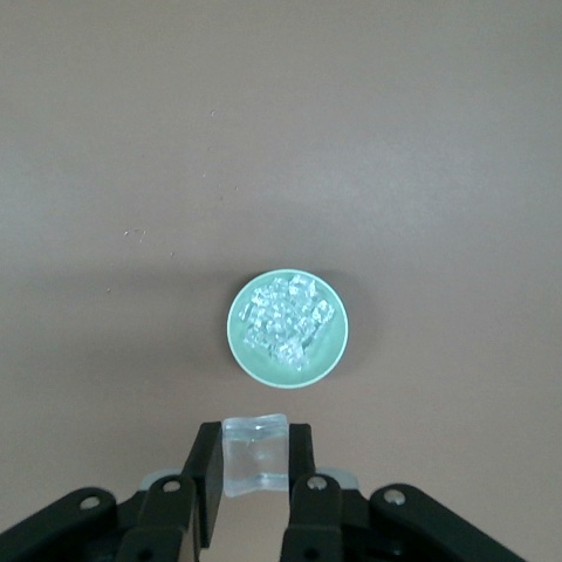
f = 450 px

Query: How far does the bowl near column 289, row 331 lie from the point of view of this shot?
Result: around 53.3 cm
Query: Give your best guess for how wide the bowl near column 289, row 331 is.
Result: around 13.7 cm
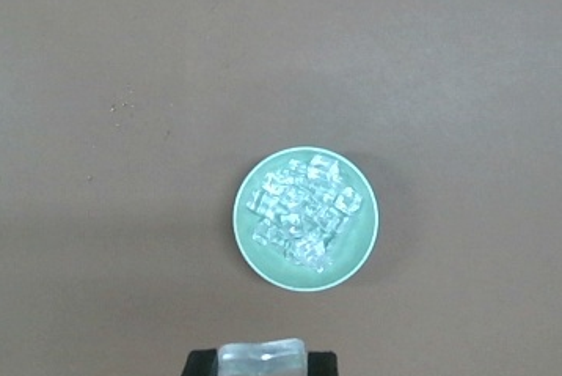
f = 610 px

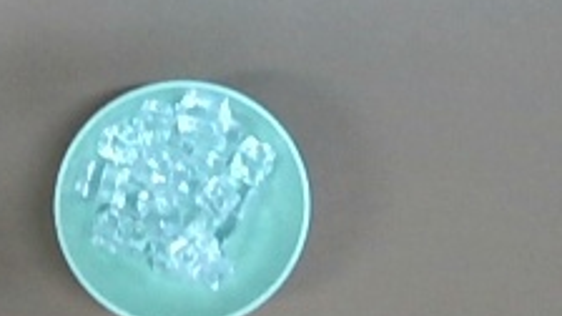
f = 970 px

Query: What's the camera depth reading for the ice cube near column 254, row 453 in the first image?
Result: around 15.2 cm
